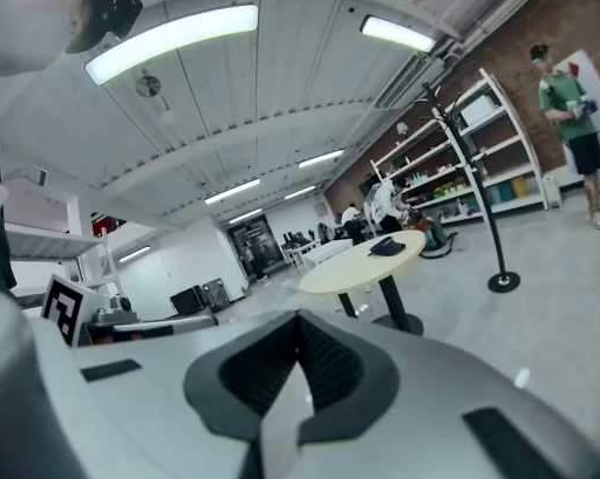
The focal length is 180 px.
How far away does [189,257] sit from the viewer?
4.921 metres

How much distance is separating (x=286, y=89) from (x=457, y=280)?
9.949ft

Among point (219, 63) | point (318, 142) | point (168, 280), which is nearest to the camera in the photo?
point (219, 63)

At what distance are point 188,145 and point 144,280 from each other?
493.8 cm

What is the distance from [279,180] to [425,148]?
154.78 inches

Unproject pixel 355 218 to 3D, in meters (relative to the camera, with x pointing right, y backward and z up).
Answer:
(1.683, -5.195, 0.620)

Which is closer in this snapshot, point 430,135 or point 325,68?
point 325,68

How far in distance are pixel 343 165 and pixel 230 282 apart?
5274mm

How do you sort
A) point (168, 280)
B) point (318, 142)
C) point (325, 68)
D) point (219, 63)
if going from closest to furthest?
point (219, 63), point (325, 68), point (318, 142), point (168, 280)

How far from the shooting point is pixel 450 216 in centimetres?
281.8

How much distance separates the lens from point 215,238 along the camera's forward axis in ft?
16.882

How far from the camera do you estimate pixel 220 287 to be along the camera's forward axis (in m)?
4.985

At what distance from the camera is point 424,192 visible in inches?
134.94

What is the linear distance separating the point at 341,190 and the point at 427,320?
5.216 m

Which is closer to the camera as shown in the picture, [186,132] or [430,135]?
[186,132]

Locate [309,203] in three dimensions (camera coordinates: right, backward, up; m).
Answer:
(0.347, -6.003, 1.247)

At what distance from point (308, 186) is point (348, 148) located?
177.9cm

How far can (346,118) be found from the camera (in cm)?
320.1

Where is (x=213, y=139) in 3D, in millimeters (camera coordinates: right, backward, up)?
(-1230, -2132, 1399)

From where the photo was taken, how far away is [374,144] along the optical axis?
427.6 centimetres

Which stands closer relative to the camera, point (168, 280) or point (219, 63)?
point (219, 63)

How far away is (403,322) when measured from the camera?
3.578 ft

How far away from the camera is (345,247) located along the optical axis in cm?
226.1
